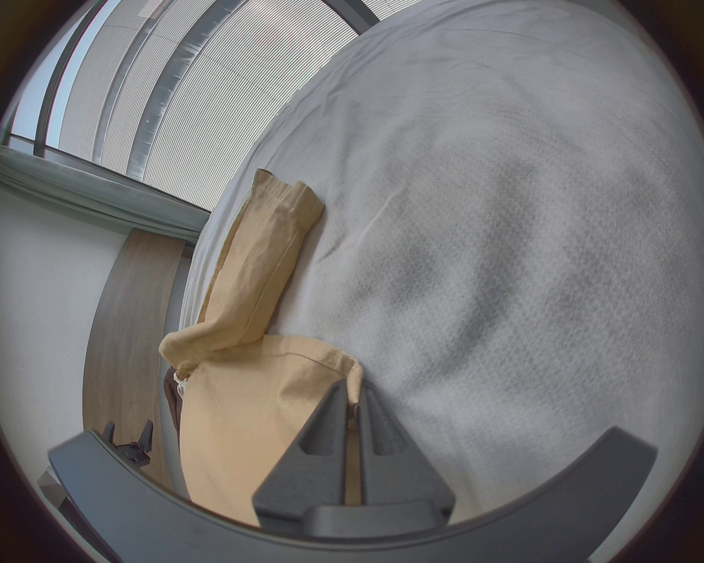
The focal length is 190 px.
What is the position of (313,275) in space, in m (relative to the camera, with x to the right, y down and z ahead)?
(-0.026, -0.004, 0.128)

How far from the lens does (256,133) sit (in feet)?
2.513

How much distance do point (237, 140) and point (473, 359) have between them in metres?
1.218

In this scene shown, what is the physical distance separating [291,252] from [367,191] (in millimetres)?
68

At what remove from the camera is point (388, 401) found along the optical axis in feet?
0.249

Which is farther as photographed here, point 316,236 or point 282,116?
point 282,116

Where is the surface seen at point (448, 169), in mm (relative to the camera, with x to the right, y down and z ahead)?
(48, -56, 79)

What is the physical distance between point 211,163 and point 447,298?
1.267 meters

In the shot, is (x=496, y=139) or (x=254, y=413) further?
(x=254, y=413)

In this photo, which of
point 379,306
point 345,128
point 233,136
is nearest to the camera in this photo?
point 379,306

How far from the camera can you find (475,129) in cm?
7.2

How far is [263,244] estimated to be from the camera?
0.131m

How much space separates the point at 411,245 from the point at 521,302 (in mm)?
52

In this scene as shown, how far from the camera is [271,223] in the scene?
131 mm

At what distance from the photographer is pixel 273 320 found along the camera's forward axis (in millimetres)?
153

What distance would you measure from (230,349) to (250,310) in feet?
0.218

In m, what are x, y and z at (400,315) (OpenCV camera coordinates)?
(0.022, 0.015, 0.082)

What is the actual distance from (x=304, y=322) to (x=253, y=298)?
0.048m

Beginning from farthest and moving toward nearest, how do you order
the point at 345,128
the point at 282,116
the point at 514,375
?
the point at 282,116, the point at 345,128, the point at 514,375

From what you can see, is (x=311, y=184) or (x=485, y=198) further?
(x=311, y=184)

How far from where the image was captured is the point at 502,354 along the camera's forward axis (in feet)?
0.173

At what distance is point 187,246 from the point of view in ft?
3.336

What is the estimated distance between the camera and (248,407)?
12.3 centimetres
